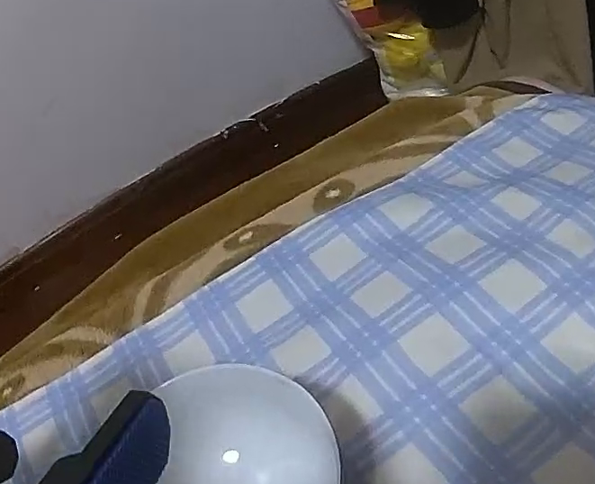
Check whether the camera can see a checked cloth.
Yes.

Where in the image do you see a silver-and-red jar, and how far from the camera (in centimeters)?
I don't see a silver-and-red jar.

